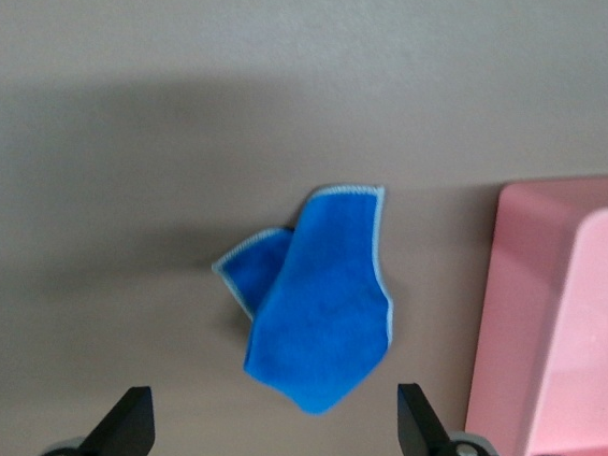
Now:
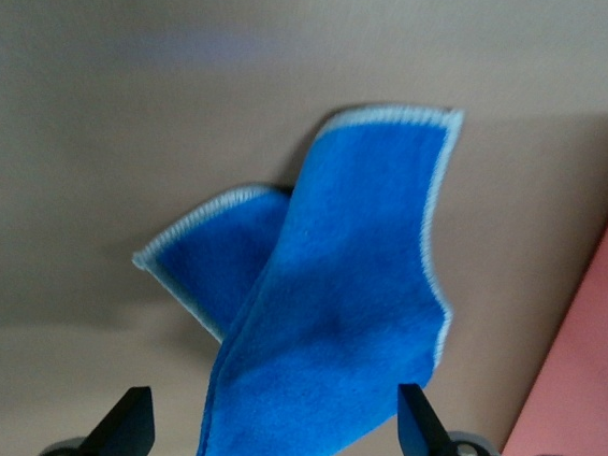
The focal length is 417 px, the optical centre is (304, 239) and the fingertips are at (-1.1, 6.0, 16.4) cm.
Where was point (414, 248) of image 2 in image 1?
[369, 264]
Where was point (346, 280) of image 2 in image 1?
[327, 280]
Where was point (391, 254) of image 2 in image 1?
[355, 267]
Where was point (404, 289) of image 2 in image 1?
[363, 288]
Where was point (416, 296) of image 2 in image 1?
[370, 291]
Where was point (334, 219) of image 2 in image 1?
[318, 244]
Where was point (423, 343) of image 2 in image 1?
[376, 320]
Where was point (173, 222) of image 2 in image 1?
[233, 246]
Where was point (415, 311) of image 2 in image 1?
[368, 298]
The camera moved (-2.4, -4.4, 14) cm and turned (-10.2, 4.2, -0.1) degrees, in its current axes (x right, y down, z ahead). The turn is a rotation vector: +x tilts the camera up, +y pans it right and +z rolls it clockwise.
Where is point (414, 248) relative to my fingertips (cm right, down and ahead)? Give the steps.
Same point in image 1: (369, 264)
Lens distortion: small
Corrected for the turn = (369, 264) rotated by (10.2, -4.2, 0.1) degrees = (338, 190)
Shift in x = 338 - 414 = -76 px
Pixels from centre = 338 - 304 = 34 px
Depth = (focal length * move right - pixels from centre * move ahead) / shift = (417 * (-2.4) - 34 * 14) / (-76) = (-1000.8 - 476) / (-76) = -1476.8 / (-76) = 19.4 cm
Right of the camera = (x - centre x) * depth / focal length = (414 - 304) * 19.4 / 417 = 5.1 cm
Down from the camera = (y - centre y) * depth / focal length = (248 - 239) * 19.4 / 417 = 0.4 cm
Offset = (right, down, depth) - fingertips = (5.1, 0.4, 19.4) - (-1.1, 6.0, 16.4) = (6.2, -5.6, 3.0) cm
Would the fingertips close on that exact spot? no
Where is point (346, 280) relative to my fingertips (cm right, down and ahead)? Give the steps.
Same point in image 1: (327, 280)
Lens distortion: small
Corrected for the turn = (327, 280) rotated by (10.2, -4.2, 0.1) degrees = (296, 206)
Shift in y = 206 - 280 = -74 px
Pixels from centre = 206 - 239 = -33 px
Depth = (focal length * move down - pixels from centre * move ahead) / shift = (417 * (-4.4) - (-33) * 14) / (-74) = (-1834.8 - (-462)) / (-74) = -1372.8 / (-74) = 18.6 cm
Right of the camera = (x - centre x) * depth / focal length = (346 - 304) * 18.6 / 417 = 1.9 cm
Down from the camera = (y - centre y) * depth / focal length = (280 - 239) * 18.6 / 417 = 1.8 cm
Offset = (right, down, depth) - fingertips = (1.9, 1.8, 18.6) - (-1.1, 6.0, 16.4) = (3.0, -4.2, 2.2) cm
Would the fingertips close on that exact spot? no
